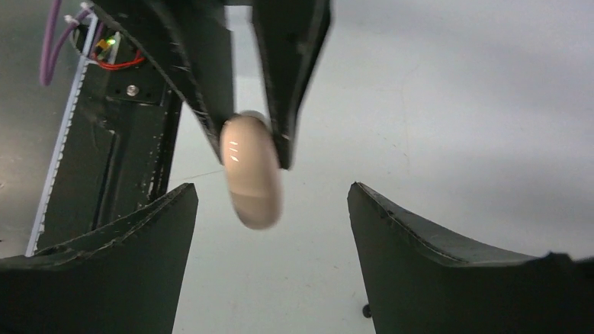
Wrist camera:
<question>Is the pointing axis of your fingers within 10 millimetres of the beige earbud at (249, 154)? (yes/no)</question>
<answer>no</answer>
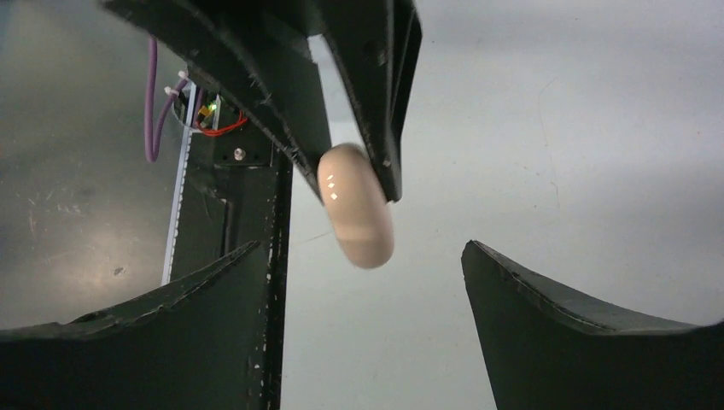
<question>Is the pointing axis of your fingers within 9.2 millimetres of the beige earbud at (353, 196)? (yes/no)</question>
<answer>no</answer>
